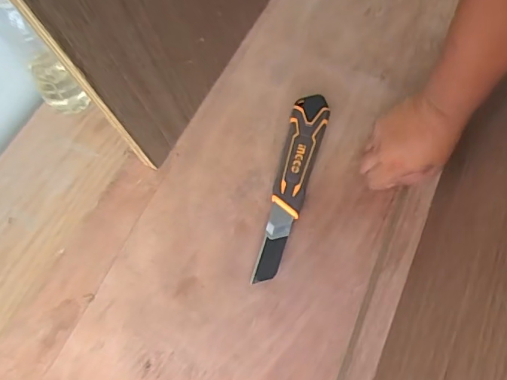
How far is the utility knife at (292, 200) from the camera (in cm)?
56.0
